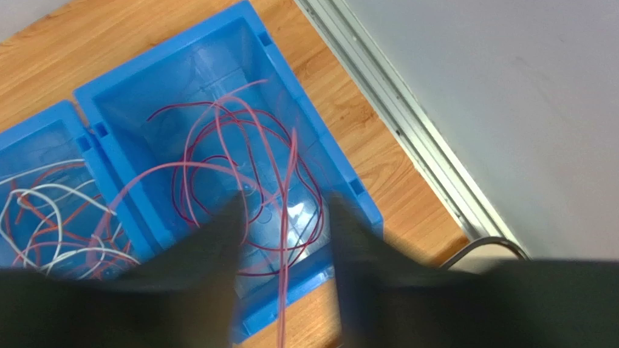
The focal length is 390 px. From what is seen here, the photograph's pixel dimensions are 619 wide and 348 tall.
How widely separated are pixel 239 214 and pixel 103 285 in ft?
0.30

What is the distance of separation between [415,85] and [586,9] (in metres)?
0.22

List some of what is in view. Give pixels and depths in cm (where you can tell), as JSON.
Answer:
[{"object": "blue plastic bin", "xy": [303, 120], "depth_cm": 31.8}, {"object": "thin pink strand", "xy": [282, 303]}]

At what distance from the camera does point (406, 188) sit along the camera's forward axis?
1.400 ft

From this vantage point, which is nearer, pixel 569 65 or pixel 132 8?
pixel 569 65

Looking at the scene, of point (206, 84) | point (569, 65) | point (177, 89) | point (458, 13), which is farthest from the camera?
point (206, 84)

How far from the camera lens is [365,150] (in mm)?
423

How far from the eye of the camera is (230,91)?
0.40m

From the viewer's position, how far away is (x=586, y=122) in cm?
30.1

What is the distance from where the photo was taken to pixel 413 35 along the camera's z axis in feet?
1.33

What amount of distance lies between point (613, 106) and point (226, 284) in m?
0.29

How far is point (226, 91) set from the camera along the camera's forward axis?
1.316 ft

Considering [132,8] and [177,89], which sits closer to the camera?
[177,89]

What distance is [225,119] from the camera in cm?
39.9

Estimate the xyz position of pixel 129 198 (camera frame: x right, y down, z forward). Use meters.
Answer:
(-0.133, 0.018, 0.281)

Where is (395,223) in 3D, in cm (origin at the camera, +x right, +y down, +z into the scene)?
(8.9, 5.2, 42.2)

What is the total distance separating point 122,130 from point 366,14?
0.992ft

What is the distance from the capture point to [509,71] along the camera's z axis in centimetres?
33.0
